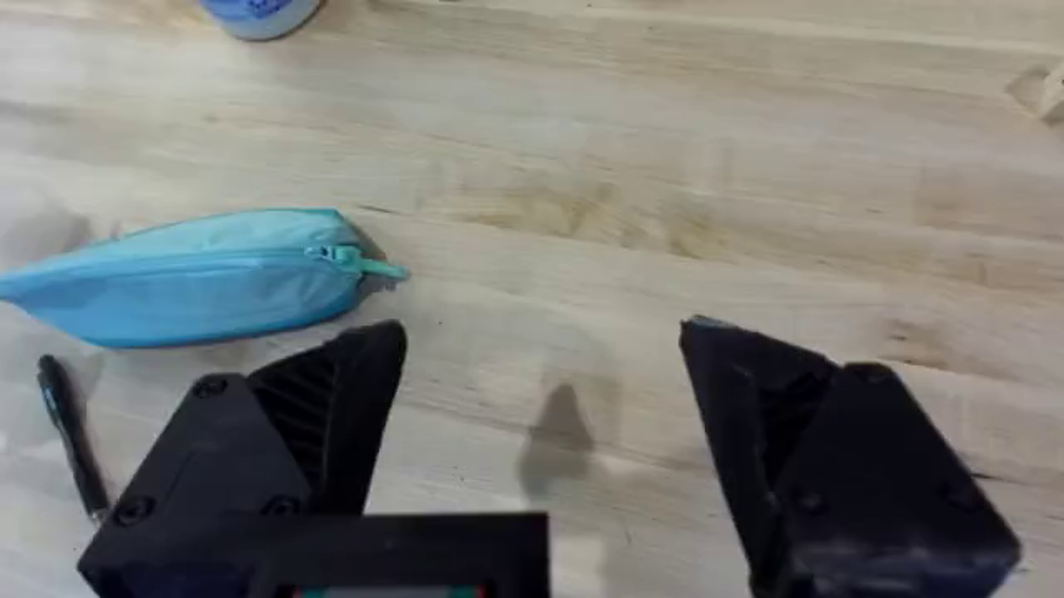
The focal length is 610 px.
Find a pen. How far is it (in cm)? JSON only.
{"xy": [54, 381], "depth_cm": 44.5}
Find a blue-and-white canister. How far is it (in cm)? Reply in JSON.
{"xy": [263, 25], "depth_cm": 49.5}
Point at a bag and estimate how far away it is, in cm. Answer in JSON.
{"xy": [223, 276], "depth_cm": 36.4}
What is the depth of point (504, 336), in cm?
41.1
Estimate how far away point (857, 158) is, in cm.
40.6
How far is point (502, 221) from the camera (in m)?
0.43
